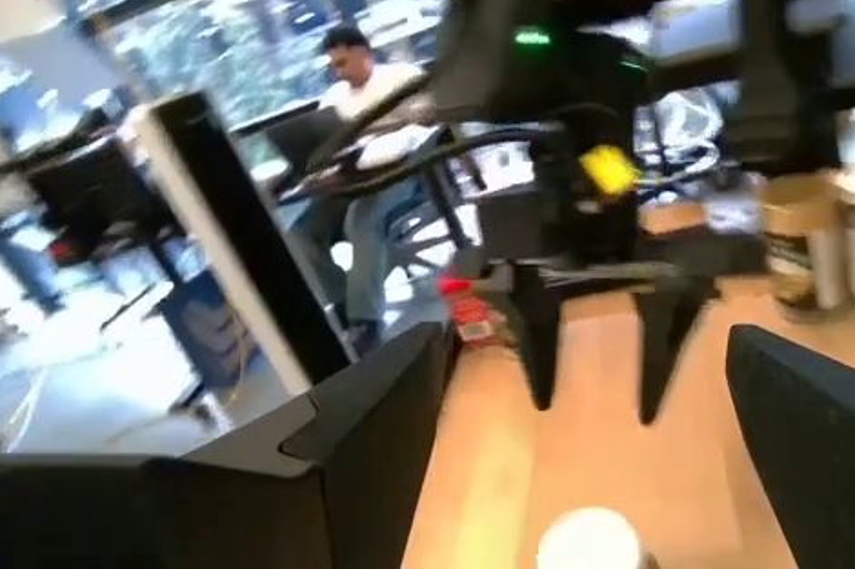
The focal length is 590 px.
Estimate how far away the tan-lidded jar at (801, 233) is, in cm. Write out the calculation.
Actual size ≈ 12.0 cm
Edges: (795, 174), (811, 321)
Size in the image = √((811 − 795)² + (321 − 174)²) = 148 px
Distance from the camera = focal length × actual size / size in the image = 590 × 12.0 / 148 = 47.8 cm
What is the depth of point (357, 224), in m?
2.430
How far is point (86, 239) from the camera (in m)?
2.088
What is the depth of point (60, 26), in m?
3.037
